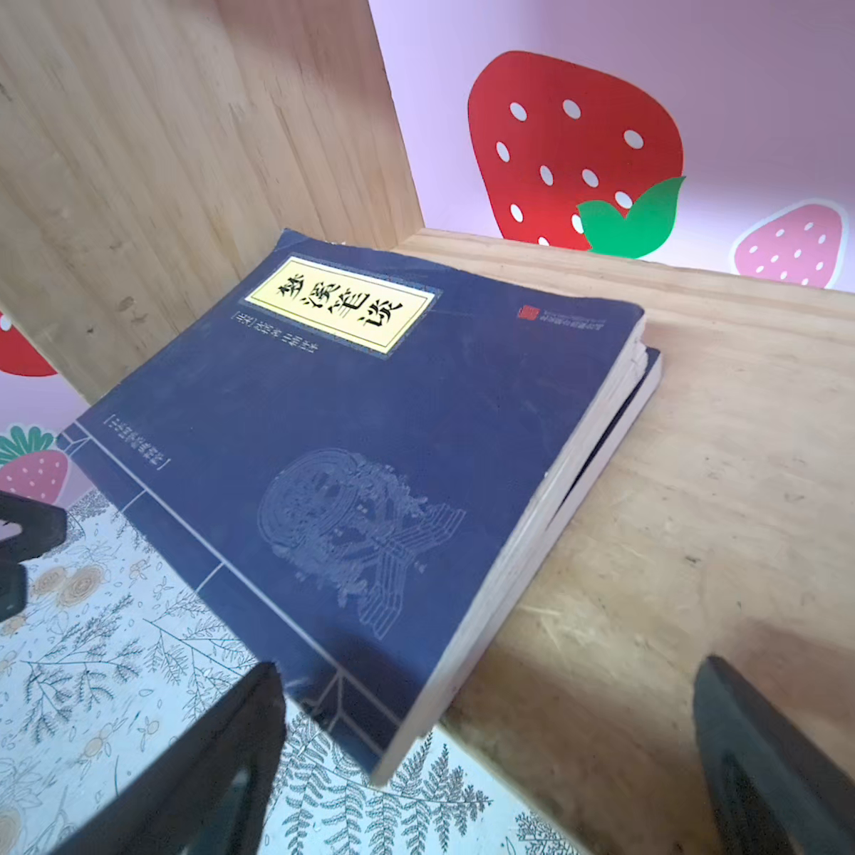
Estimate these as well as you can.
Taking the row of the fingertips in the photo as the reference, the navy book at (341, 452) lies above it.
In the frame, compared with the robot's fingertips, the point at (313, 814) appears lower.
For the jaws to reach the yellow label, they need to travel 1.8 inches left, 1.5 inches up and 5.0 inches forward.
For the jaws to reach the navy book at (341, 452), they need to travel 1.7 inches left, 0.5 inches up and 2.5 inches forward.
